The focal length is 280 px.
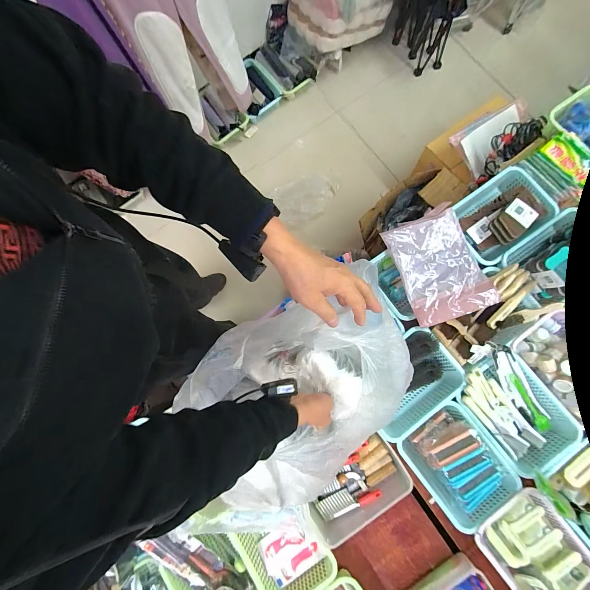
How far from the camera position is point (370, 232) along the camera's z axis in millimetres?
1205

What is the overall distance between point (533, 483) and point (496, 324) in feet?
1.492

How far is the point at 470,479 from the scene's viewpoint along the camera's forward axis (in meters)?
0.746

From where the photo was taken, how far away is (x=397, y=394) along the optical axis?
496 mm

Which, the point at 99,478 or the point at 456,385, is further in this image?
the point at 456,385

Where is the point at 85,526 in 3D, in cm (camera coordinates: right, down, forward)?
(-14.1, 15.6, 18.9)

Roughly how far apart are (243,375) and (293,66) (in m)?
1.761

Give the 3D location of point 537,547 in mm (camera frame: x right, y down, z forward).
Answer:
(678, 706, 783)

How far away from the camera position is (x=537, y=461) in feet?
2.667

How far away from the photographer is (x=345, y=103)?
5.515ft

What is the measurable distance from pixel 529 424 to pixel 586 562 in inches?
15.13

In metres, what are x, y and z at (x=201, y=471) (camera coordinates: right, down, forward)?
(-0.117, 0.221, 0.352)

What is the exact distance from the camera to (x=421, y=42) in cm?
159.6

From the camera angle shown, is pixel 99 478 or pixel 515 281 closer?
pixel 99 478

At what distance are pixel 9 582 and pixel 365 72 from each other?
7.176ft

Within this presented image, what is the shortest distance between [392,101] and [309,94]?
494 millimetres

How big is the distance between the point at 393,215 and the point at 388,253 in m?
0.454

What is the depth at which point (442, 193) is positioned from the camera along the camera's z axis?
116.2cm

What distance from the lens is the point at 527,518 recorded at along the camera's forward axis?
31.39 inches

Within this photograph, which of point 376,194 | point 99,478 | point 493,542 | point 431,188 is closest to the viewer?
point 99,478

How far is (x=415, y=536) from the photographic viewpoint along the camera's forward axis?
0.857 m

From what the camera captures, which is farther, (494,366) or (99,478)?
(494,366)

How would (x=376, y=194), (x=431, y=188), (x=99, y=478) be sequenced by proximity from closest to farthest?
(x=99, y=478)
(x=431, y=188)
(x=376, y=194)
